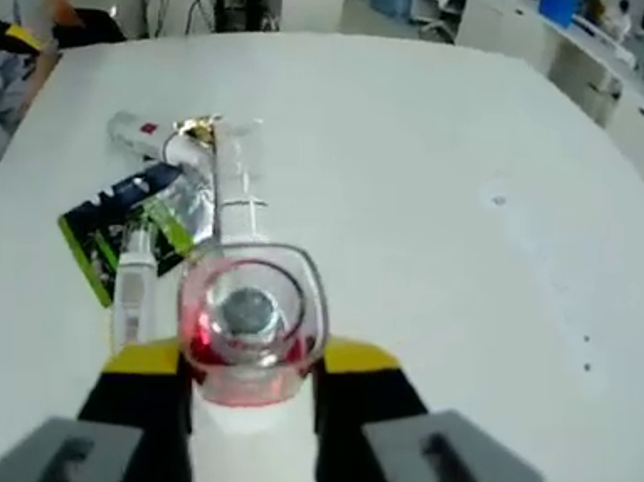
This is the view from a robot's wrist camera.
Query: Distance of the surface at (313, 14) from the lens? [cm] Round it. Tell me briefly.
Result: The depth of the surface at (313, 14) is 179 cm.
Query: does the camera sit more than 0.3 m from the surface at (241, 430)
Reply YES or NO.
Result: NO.
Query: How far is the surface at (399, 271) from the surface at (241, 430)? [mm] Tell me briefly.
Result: The distance from the surface at (399, 271) to the surface at (241, 430) is 184 mm.
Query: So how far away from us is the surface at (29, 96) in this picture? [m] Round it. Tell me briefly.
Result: In this image, the depth of the surface at (29, 96) is roughly 0.58 m.
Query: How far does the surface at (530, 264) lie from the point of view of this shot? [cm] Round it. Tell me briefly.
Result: Seen from the camera, the surface at (530, 264) lies at a depth of 34 cm.
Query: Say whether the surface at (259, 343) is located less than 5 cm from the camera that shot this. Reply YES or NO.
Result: NO.
